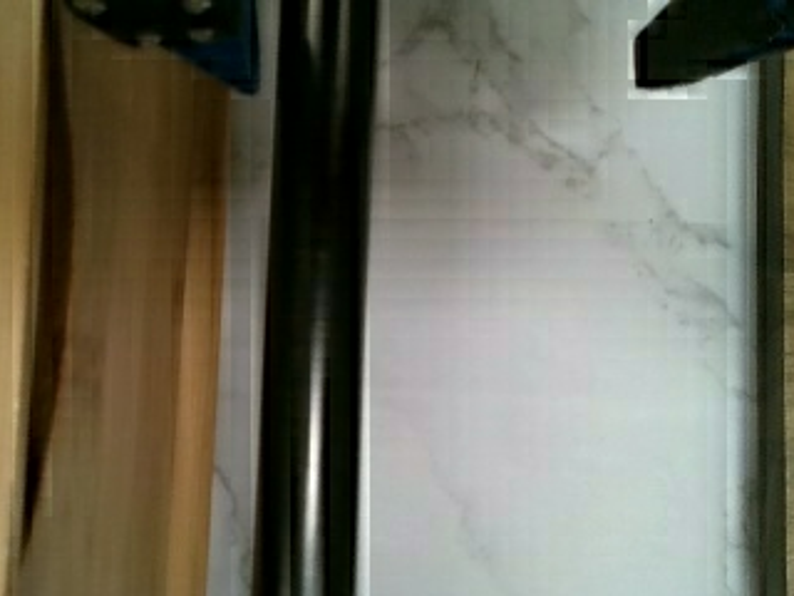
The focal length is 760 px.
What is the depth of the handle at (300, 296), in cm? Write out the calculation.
Real size ≈ 2.0 cm
Opposite edges: (265, 295), (362, 299)
Apparent size = sqrt((362 - 265)^2 + (299 - 295)^2) = 97 px
Depth = focal length * real size / apparent size = 760 * 2.0 / 97 = 15.7 cm
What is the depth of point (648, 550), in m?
0.222
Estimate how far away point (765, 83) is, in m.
0.220
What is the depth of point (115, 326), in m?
0.171
